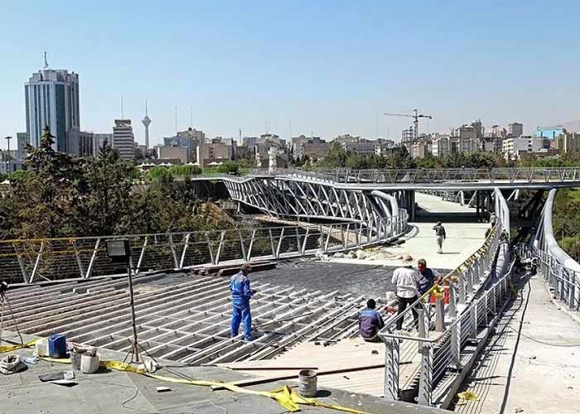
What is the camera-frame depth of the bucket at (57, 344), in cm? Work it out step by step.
Edge pixels: (57, 333), (57, 358)
Physical span across the view ≈ 34.3 cm
Span in pixels = 358 − 333 = 25 px
Focal length ≈ 650 px
Depth = focal length × physical span ÷ span in pixels = 650 × 34.3 ÷ 25 = 891.8 cm
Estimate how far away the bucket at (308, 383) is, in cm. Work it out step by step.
Edge pixels: (307, 369), (307, 397)
Physical span across the view ≈ 31.2 cm
Span in pixels = 397 − 369 = 28 px
Depth = focal length × physical span ÷ span in pixels = 650 × 31.2 ÷ 28 = 724.3 cm
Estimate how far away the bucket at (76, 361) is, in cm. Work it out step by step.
Edge pixels: (76, 349), (74, 370)
Physical span across the view ≈ 27.6 cm
Span in pixels = √((76 − 74)² + (370 − 349)²) = 21 px
Depth = focal length × physical span ÷ span in pixels = 650 × 27.6 ÷ 21 = 854.3 cm
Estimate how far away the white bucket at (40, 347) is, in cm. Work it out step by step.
Edge pixels: (41, 337), (41, 357)
Physical span across the view ≈ 27.1 cm
Span in pixels = 357 − 337 = 20 px
Depth = focal length × physical span ÷ span in pixels = 650 × 27.1 ÷ 20 = 880.8 cm
